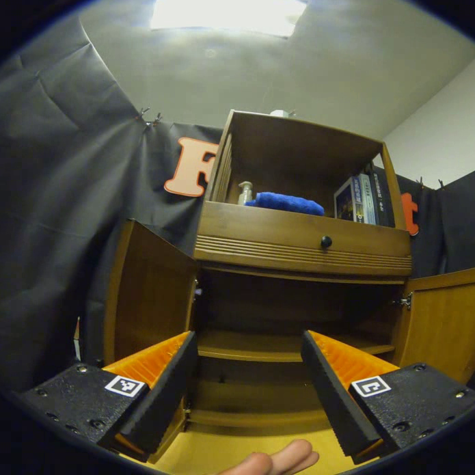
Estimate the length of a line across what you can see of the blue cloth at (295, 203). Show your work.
Real span ≈ 17.1 cm
Edge pixels: (255, 198), (322, 207)
Apparent span = √((322 − 255)² + (207 − 198)²) = 68 px
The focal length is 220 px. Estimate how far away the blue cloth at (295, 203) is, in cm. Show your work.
Distance from the camera = focal length × real span / apparent span = 220 × 17.1 / 68 = 55.3 cm
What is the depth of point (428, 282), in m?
0.38
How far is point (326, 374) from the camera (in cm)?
8.3
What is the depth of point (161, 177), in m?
0.85
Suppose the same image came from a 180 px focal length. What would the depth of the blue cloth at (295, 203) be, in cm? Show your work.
Distance from the camera = focal length × real span / apparent span = 180 × 17.1 / 68 = 45.3 cm
